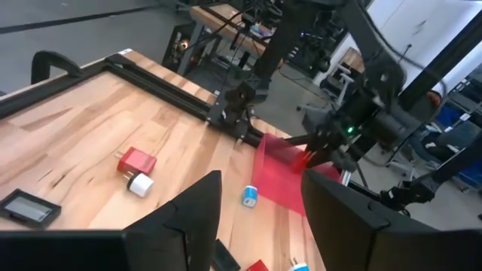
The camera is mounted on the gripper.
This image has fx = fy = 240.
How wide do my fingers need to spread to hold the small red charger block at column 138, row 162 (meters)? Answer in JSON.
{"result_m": 0.058}

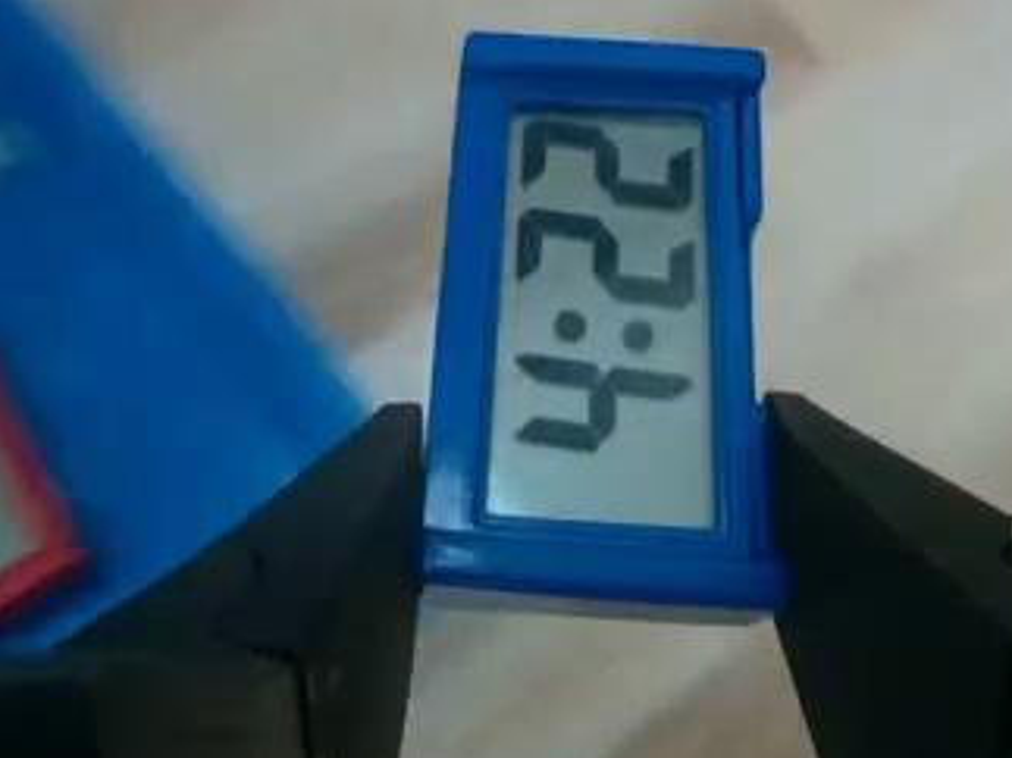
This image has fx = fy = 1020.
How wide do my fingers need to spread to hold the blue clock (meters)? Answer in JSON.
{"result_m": 0.033}

